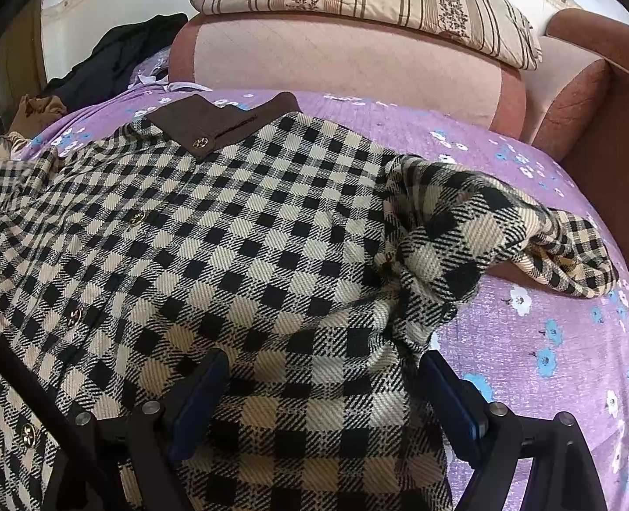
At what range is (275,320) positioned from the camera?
0.140 meters

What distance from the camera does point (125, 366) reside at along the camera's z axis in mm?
104

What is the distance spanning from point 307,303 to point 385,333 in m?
0.047

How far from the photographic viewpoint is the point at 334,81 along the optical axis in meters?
0.444

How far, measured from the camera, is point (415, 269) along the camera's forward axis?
0.105 meters

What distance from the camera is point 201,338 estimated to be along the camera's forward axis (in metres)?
0.126

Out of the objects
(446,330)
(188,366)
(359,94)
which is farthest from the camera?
(359,94)

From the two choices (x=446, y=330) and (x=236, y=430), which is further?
(x=446, y=330)

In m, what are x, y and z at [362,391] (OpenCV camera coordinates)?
(0.020, 0.056, 0.100)

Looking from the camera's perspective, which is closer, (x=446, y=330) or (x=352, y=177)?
(x=446, y=330)

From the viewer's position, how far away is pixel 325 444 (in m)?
0.088

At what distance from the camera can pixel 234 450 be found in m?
0.086

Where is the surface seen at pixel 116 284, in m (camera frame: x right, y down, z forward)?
(-0.128, 0.015, 0.139)

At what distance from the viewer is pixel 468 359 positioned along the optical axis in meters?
0.131

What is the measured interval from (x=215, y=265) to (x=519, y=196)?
0.177m

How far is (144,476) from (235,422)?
0.194 ft

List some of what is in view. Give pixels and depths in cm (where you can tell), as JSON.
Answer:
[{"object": "black-and-cream checked shirt", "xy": [240, 248], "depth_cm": 17.1}, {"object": "dark garment", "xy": [123, 49]}, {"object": "brown collar", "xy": [223, 122], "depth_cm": 26.1}]

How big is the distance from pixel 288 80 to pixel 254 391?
0.532 metres
